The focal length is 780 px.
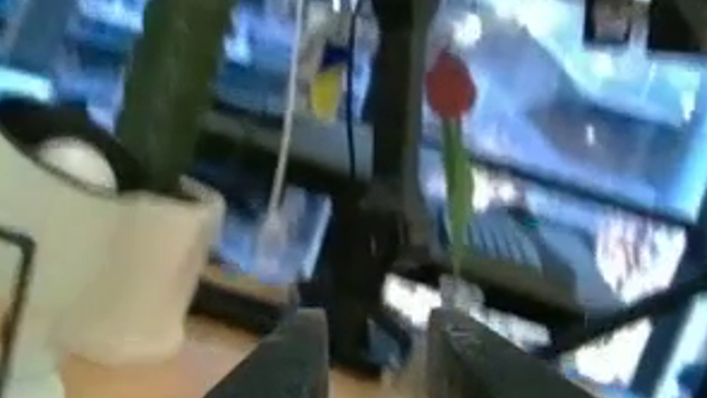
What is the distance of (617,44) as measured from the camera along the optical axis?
591 millimetres

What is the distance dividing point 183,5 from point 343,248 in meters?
0.291

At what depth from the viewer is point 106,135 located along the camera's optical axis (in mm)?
520

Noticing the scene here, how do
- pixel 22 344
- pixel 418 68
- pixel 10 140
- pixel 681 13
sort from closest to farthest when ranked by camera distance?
pixel 10 140, pixel 22 344, pixel 681 13, pixel 418 68

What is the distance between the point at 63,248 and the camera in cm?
44.3

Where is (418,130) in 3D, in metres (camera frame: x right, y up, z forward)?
(0.059, 0.064, 0.747)

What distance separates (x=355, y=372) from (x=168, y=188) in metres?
0.273

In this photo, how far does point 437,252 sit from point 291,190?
424 mm

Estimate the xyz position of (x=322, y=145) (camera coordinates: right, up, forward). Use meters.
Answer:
(-0.052, 0.083, 1.214)

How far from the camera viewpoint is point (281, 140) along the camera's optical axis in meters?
1.154

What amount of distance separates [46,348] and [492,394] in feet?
1.596

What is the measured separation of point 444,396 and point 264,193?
108.3 cm

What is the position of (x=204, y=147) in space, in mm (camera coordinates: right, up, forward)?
(-225, 76, 1146)

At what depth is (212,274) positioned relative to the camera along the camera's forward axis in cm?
87.8

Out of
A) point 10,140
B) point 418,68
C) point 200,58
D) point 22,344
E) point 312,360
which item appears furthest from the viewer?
point 418,68

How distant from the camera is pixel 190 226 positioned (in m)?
0.608

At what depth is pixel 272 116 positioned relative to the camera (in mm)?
1214

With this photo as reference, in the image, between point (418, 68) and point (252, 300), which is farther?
point (252, 300)

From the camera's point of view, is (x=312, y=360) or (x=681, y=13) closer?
(x=312, y=360)

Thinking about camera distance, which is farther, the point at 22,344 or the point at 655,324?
the point at 655,324

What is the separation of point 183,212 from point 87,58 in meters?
2.748

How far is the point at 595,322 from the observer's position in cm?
77.3

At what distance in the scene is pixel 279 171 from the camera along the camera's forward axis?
1.125m
